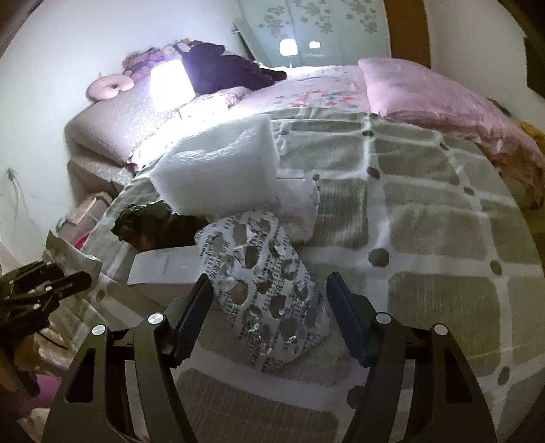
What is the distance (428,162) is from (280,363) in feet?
0.87

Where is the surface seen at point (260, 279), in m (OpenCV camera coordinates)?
(-0.006, 0.032, 0.115)

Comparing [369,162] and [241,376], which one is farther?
[369,162]

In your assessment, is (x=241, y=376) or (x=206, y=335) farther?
(x=206, y=335)

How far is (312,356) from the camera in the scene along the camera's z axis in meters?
0.11

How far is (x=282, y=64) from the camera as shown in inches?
107.84

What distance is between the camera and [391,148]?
23.0cm

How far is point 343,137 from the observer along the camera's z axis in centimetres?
26.6

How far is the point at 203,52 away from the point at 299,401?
5.704ft

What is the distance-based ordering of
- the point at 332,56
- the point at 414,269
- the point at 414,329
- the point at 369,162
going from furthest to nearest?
the point at 332,56, the point at 369,162, the point at 414,269, the point at 414,329

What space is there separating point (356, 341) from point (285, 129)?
307mm

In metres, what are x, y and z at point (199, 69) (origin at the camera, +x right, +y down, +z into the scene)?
(-0.511, -1.082, 1.157)

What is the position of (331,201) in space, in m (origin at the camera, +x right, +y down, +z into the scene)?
(0.053, -0.019, 0.188)

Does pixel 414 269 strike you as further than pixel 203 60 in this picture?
No

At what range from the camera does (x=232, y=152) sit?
0.374 ft

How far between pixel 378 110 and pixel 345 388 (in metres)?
0.64

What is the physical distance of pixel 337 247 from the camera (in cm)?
15.5

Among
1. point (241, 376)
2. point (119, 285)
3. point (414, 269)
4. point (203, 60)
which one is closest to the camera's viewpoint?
point (241, 376)

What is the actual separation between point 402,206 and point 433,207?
0.04 m

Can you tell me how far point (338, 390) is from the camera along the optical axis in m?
0.09

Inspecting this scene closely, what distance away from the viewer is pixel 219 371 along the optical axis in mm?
109

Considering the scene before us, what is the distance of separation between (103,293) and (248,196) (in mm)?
193

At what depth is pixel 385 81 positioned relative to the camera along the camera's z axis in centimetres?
58.3
